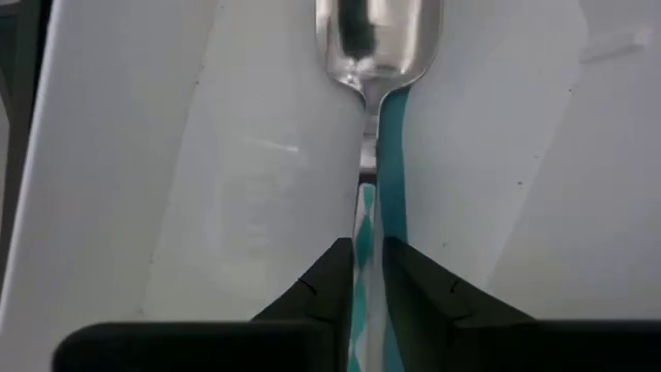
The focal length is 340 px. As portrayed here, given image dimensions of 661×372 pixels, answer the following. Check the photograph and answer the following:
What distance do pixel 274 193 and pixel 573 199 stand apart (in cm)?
11.0

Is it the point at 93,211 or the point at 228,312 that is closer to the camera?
the point at 93,211

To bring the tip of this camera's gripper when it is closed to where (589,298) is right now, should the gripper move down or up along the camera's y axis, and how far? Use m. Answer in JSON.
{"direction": "down", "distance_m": 0.023}

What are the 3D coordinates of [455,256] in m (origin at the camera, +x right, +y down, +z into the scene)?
(0.045, 0.025, 0.124)

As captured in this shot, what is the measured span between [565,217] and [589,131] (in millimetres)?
32

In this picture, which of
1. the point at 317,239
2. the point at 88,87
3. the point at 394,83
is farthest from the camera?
the point at 317,239

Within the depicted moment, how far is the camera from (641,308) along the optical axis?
0.13 metres

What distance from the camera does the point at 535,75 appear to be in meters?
0.11

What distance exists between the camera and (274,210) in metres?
0.12

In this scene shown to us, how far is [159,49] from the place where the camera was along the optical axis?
9.3 cm

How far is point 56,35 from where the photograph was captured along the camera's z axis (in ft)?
0.22

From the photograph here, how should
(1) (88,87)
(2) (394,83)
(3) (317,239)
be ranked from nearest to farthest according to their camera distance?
(1) (88,87)
(2) (394,83)
(3) (317,239)

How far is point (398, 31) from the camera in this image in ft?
0.32

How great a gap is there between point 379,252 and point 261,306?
0.05 meters

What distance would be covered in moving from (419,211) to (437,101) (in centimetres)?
3.8

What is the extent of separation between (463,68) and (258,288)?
0.11m

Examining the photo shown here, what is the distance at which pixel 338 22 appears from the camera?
9.9 centimetres

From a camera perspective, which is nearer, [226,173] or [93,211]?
[93,211]

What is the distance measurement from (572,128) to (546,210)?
3.0 centimetres

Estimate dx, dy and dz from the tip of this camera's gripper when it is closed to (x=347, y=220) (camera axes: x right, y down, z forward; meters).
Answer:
(-0.005, -0.008, 0.013)

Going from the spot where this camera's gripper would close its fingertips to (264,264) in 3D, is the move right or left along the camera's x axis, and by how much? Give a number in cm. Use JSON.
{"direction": "left", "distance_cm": 3.6}

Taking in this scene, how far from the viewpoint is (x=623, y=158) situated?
0.12 m

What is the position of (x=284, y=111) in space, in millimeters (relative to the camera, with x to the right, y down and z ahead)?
(-17, -27, 115)

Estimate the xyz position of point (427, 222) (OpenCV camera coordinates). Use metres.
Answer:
(0.034, 0.012, 0.120)

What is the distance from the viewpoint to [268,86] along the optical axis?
114mm

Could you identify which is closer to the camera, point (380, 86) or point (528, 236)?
point (380, 86)

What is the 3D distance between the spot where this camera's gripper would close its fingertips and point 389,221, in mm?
14
